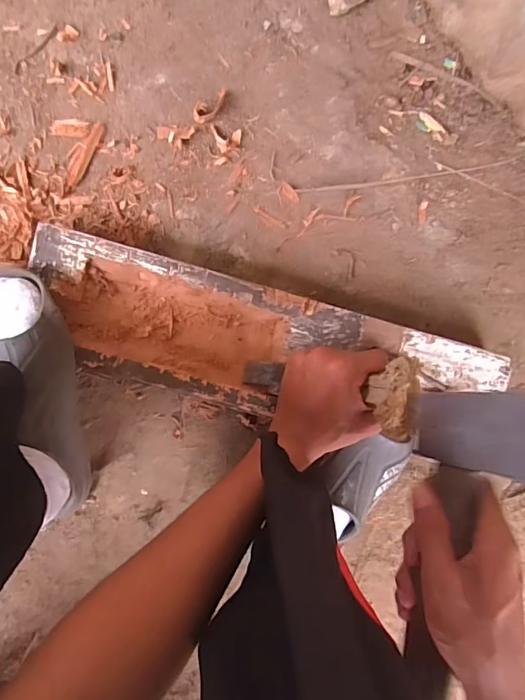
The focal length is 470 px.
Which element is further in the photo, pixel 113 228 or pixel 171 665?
pixel 113 228

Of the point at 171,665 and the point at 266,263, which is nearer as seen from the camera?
the point at 171,665

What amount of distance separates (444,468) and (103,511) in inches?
15.61

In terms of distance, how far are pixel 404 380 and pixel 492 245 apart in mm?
327

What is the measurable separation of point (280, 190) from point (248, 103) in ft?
0.337

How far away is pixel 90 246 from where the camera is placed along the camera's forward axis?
469 millimetres

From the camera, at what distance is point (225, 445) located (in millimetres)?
562

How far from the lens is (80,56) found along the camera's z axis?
1.672ft

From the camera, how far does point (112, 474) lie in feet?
1.781

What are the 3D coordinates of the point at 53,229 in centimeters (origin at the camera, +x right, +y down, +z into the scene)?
(-21.1, -12.0, 46.4)

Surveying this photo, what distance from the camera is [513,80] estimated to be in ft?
1.887

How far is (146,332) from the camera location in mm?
501

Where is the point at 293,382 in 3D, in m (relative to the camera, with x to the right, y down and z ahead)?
(0.027, 0.030, 0.424)

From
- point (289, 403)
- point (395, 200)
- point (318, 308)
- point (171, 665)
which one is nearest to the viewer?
point (171, 665)

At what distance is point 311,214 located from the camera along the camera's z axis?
55.4 centimetres

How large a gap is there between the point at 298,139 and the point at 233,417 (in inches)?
13.14

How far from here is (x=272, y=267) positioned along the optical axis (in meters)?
0.562

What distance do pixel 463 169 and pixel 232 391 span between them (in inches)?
15.62

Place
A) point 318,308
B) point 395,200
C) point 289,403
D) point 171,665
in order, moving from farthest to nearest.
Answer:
point 395,200, point 318,308, point 289,403, point 171,665

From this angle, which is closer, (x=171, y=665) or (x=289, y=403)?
(x=171, y=665)

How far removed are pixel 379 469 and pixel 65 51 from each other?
0.554 m

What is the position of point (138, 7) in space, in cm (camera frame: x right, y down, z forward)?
(-13.6, -37.1, 51.7)

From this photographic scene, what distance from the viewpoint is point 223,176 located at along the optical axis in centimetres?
54.0
